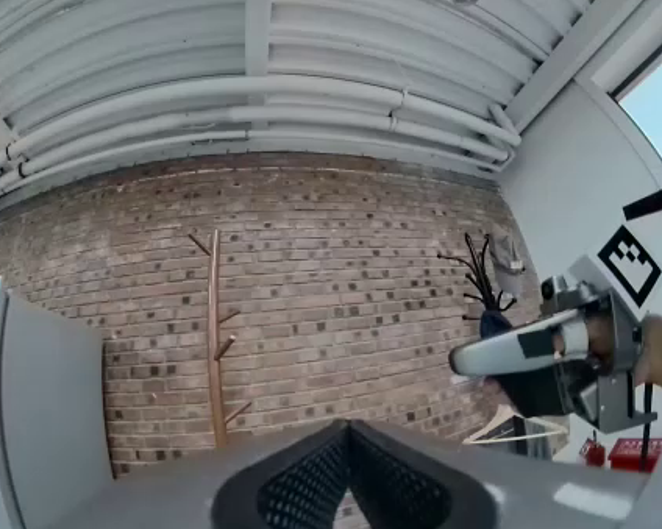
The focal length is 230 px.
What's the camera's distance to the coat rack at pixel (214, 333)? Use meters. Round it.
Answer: Seen from the camera, the coat rack at pixel (214, 333) lies at a depth of 0.60 meters.
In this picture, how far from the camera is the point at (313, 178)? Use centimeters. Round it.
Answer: From the lens, the point at (313, 178) is about 137 centimeters away.
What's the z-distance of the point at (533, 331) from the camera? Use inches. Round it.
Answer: The z-distance from the camera to the point at (533, 331) is 5 inches.
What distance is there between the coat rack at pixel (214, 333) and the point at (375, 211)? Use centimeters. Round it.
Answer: The segment joining the coat rack at pixel (214, 333) and the point at (375, 211) has a length of 106 centimeters.
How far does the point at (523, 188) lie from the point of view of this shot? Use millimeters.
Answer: The range from the camera to the point at (523, 188) is 1574 millimeters.
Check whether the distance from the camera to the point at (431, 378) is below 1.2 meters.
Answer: yes
